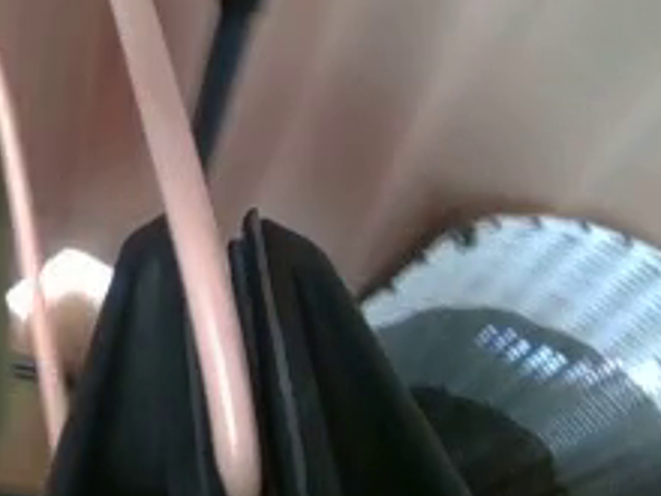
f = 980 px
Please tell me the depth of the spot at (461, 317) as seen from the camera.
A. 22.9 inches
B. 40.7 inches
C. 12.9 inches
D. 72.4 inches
B.
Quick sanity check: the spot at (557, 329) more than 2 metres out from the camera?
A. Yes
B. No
B.
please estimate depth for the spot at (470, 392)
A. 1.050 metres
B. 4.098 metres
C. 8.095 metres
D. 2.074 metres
A.
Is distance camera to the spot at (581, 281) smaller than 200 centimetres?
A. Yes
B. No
A.
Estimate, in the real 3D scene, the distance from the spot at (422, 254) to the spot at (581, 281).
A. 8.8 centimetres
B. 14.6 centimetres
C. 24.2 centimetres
B.
